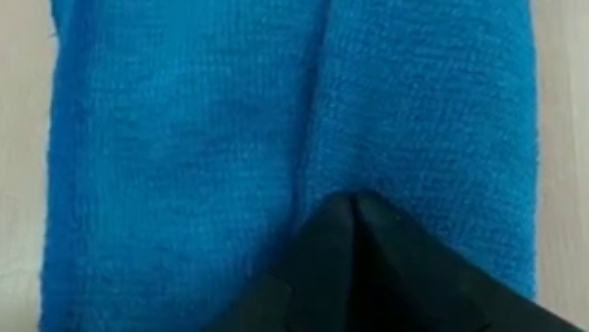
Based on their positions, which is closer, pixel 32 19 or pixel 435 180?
pixel 435 180

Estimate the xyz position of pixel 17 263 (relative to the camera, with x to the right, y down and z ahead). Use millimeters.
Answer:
(-56, 19, 120)

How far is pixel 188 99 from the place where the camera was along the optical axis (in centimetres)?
10.1

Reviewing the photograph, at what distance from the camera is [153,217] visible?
0.328 ft

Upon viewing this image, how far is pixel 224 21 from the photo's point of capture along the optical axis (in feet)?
0.337

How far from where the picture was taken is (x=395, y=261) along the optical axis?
7.9 centimetres

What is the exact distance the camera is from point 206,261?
100 mm

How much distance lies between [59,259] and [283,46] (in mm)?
52

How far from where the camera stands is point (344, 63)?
0.103 metres

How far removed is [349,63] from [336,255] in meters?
0.038

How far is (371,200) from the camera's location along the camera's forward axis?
3.96 inches

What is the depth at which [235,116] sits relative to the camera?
103 mm

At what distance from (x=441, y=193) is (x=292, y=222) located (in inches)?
1.00

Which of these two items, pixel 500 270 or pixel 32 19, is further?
pixel 32 19

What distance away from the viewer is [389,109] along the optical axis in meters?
0.101

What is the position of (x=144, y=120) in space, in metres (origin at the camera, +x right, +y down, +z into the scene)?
(-0.025, -0.008, 0.100)

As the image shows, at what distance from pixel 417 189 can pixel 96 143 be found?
0.054 m

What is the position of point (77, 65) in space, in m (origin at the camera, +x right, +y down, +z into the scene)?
(-0.038, -0.018, 0.102)

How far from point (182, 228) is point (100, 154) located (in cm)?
1.9

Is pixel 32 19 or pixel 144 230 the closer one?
pixel 144 230

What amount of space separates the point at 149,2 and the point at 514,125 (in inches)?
2.63
